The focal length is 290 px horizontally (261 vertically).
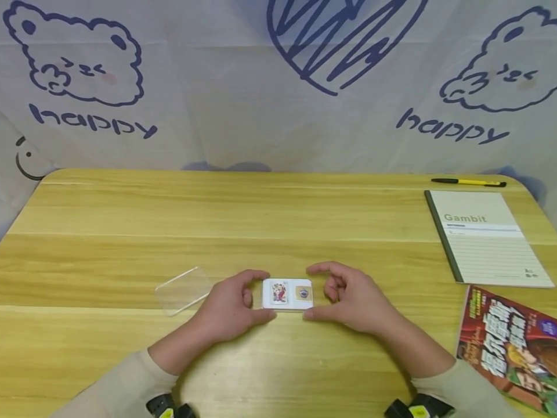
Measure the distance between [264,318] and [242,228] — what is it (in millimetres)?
183

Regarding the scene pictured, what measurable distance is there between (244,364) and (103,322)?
0.216 meters

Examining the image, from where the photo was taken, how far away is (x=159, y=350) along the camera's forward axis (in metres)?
0.336

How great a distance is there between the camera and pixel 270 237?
0.531 metres

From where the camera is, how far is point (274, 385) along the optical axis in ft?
1.257

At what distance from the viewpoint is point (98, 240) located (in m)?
0.498

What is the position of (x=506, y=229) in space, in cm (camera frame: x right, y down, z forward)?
(41.0, 4.2, 55.5)

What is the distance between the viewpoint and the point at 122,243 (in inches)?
19.60

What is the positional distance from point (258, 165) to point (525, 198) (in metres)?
0.537

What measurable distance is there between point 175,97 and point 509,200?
656mm

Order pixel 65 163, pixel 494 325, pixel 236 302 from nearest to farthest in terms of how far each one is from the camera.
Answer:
pixel 236 302, pixel 494 325, pixel 65 163

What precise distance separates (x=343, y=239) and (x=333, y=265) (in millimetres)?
102

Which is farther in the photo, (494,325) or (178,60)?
(494,325)

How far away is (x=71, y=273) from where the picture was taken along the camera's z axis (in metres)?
0.457

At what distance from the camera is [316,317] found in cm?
42.4

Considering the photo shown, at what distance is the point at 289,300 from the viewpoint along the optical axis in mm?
451

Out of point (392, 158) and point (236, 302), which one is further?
point (392, 158)

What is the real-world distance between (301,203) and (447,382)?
367mm

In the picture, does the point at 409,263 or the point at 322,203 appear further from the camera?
the point at 322,203

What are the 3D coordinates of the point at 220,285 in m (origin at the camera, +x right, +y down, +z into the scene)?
(-0.082, 0.119, 0.403)

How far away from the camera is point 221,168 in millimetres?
617

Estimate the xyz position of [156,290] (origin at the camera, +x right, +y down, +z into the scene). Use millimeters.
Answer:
(-194, 144, 450)

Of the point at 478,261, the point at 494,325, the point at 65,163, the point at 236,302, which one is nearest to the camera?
the point at 236,302
